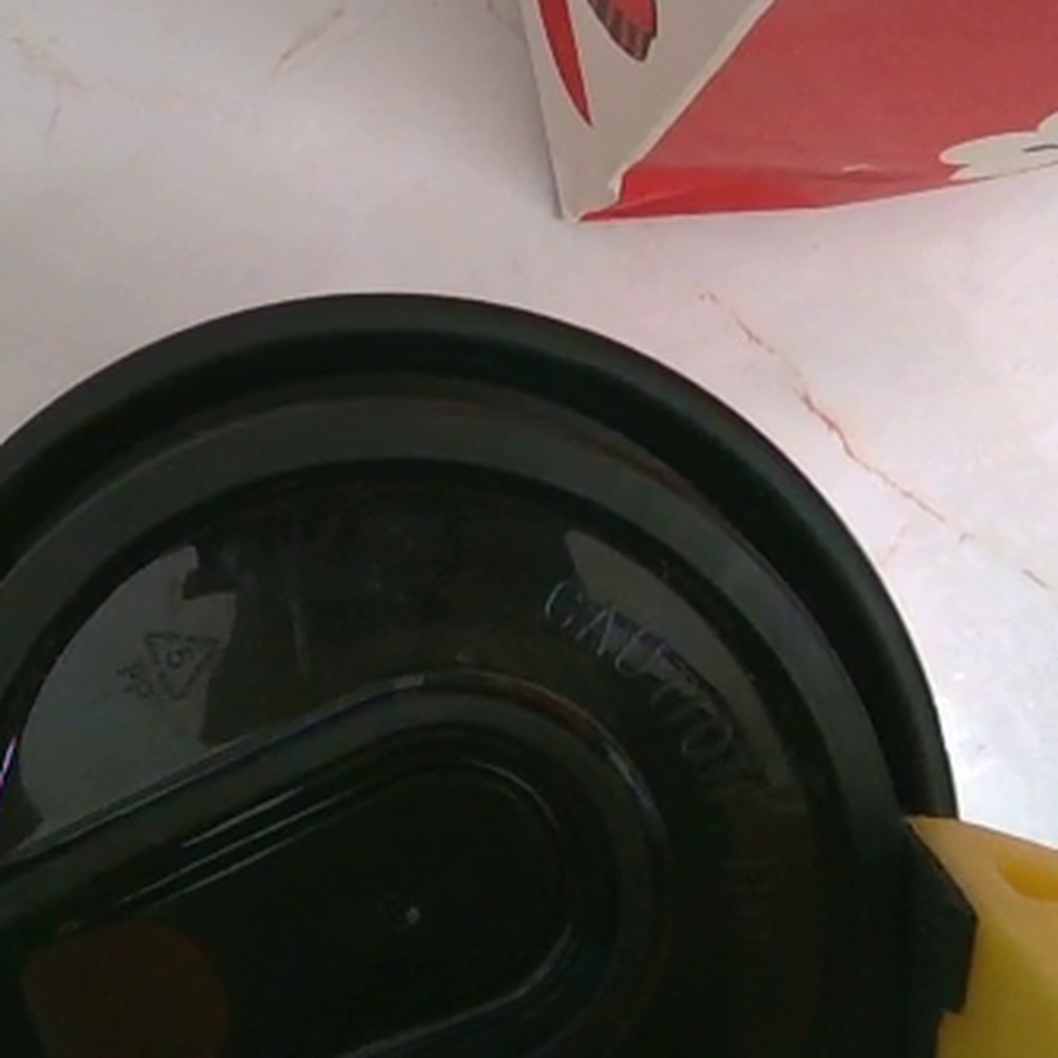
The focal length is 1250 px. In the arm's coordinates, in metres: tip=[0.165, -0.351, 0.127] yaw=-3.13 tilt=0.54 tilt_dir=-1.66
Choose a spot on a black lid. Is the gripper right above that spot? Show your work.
Black lid: at (393, 734)
Spot straight below the gripper: (404, 892)
Gap right in the picture ≈ -0.002 m
Gap up in the picture ≈ 0.013 m
Picture right, in the arm's axes = (cos(yaw), sin(yaw)) = (cos(-3.13), sin(-3.13)) = (-1.000, -0.012)
Picture up, in the arm's axes = (-sin(yaw), cos(yaw)) = (0.012, -1.000)
Move = gap right × picture right + gap up × picture up = -0.002 × (-1.000, -0.012) + 0.013 × (0.012, -1.000) = (0.002, -0.013) m
Goal = tip + move = (0.165, -0.351) + (0.002, -0.013) = (0.167, -0.364) m
Length of the move = √(0.002² + (-0.013)²) = 0.013 m
Lined up (within 0.02 m)? 0.013 < 0.02, so yes
